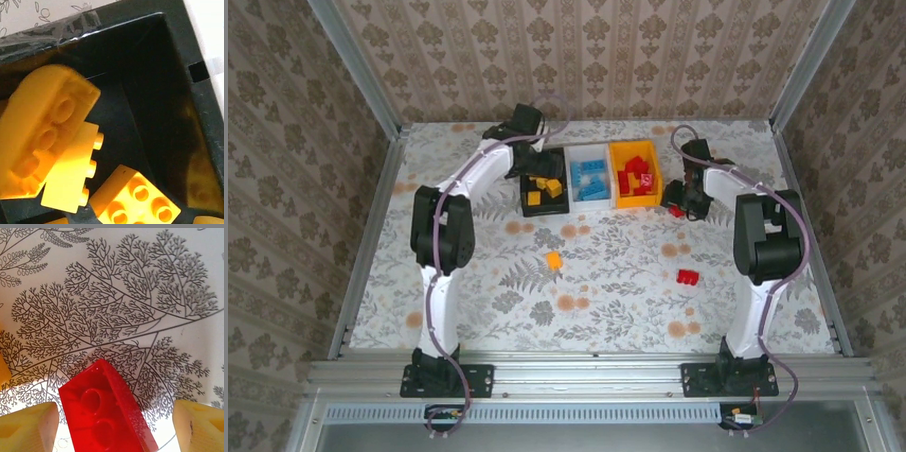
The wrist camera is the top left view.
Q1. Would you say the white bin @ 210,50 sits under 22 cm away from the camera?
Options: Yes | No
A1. Yes

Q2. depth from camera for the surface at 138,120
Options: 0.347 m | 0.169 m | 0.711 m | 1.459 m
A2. 0.169 m

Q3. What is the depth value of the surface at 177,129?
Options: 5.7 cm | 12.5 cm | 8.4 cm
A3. 12.5 cm

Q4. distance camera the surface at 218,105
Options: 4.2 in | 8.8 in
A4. 4.2 in

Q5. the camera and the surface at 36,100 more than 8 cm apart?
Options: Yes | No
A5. Yes

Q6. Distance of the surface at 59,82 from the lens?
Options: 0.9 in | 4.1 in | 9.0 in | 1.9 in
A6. 4.1 in

